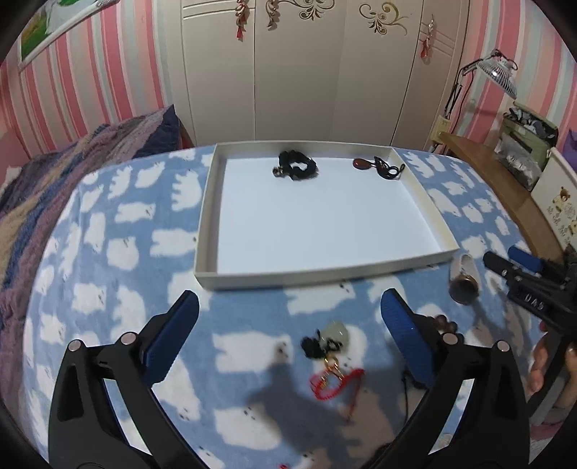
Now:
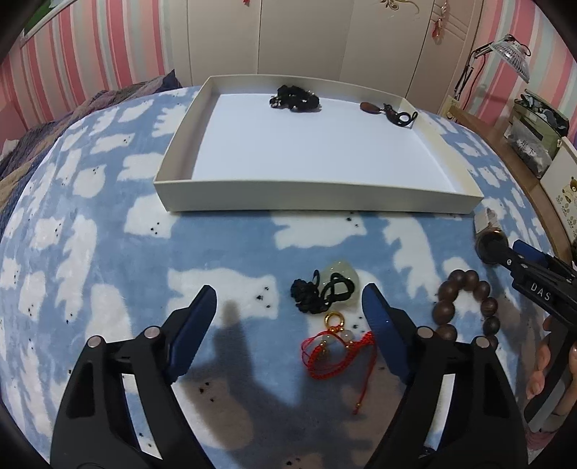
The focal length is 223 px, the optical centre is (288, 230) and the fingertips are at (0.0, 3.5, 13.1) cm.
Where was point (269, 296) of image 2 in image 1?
[286, 348]
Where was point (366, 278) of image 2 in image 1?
[355, 332]
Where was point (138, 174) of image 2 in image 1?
[169, 250]
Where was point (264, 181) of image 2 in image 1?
[279, 272]
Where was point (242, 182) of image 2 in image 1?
[263, 274]
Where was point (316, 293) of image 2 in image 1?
[318, 346]
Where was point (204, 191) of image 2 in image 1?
[233, 280]
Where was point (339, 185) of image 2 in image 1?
[334, 268]
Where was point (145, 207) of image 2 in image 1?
[183, 283]
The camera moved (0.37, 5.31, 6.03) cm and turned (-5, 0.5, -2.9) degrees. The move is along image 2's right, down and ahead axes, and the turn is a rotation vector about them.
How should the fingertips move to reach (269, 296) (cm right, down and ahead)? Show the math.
Same point in image 1: (286, 348)
Lens distortion: too large to triangulate
Depth ≈ 13.8 cm
Right of the camera = (x - centre x) · depth / focal length = (269 - 288) · 13.8 / 223 = -1.2 cm
Down from the camera = (y - centre y) · depth / focal length = (296 - 230) · 13.8 / 223 = 4.1 cm
Offset = (right, down, depth) - fingertips = (-1.2, 4.1, 13.8) - (0.0, 3.5, 13.1) = (-1.2, 0.6, 0.7) cm
Between the fingers? maybe
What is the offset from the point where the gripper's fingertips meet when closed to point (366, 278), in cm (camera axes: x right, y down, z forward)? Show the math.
Same point in image 1: (355, 332)
Lens distortion: too large to triangulate
Depth ≈ 15.2 cm
Right of the camera ≈ 5.7 cm
Down from the camera ≈ 3.5 cm
Offset = (right, down, depth) - fingertips = (5.7, 3.5, 15.2) - (0.0, 3.5, 13.1) = (5.7, 0.0, 2.1) cm
Between the fingers? no
